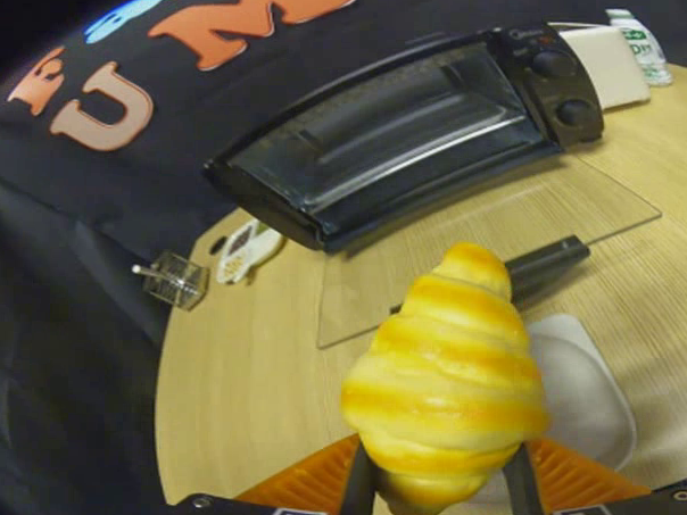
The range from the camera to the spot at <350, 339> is 34.8 centimeters.
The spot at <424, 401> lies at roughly 9.9 centimeters from the camera.
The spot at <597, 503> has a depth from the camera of 5.7 centimeters.
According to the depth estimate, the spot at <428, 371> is 10.6 centimeters from the camera.
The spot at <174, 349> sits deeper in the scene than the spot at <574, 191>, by 35.9 centimeters.
